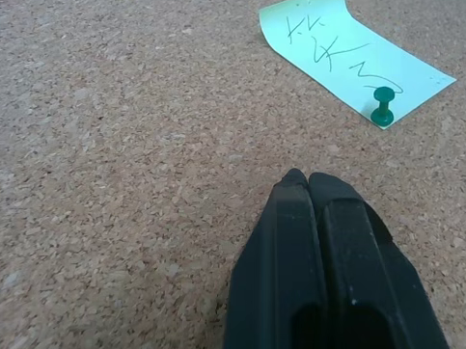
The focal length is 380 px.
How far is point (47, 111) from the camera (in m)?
0.12
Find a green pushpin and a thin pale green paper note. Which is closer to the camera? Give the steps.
Green pushpin: at (383, 117), depth ≈ 13.4 cm
Thin pale green paper note: at (312, 30), depth ≈ 17.2 cm
Depths: 13.4 < 17.2
Closer: green pushpin
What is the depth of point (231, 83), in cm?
14.1
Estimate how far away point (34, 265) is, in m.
0.09
